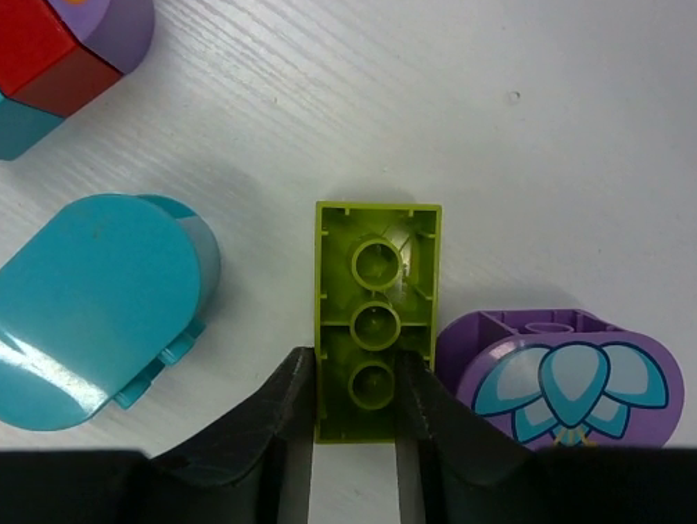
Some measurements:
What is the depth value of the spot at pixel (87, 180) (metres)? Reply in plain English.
From the viewpoint of this photo, the spot at pixel (87, 180) is 0.151 metres away.
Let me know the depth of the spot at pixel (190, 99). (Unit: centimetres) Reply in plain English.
In this image, the depth of the spot at pixel (190, 99) is roughly 15.1 centimetres.
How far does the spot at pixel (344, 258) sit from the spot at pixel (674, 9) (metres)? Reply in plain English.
The spot at pixel (674, 9) and the spot at pixel (344, 258) sit about 0.123 metres from each other.
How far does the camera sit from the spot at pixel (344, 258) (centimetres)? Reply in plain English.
The spot at pixel (344, 258) is at a depth of 14.6 centimetres.
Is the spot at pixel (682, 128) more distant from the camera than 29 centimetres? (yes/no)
No.
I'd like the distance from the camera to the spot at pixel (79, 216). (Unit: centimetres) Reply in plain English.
The estimated depth of the spot at pixel (79, 216) from the camera is 12.2 centimetres.
